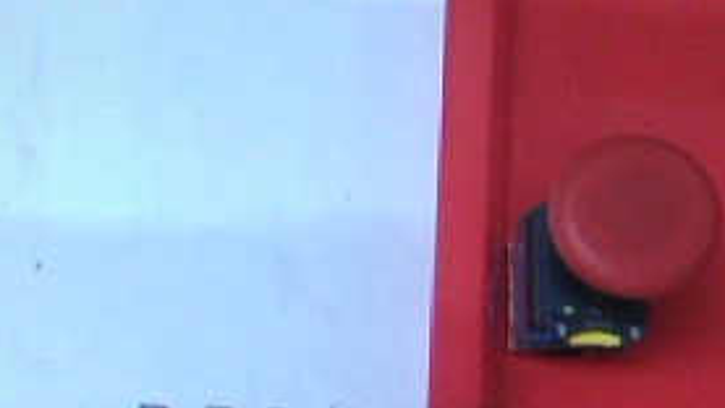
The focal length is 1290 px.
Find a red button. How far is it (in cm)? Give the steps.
Location: (634, 205)
Edges: (550, 218), (721, 218)
Apparent size = 721 − 550 = 171 px
Physical size ≈ 3.7 cm
Depth = focal length × physical size ÷ apparent size = 1290 × 3.7 ÷ 171 = 27.9 cm
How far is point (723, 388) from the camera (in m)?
0.35
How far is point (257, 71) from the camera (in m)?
0.38
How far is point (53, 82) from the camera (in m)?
0.37
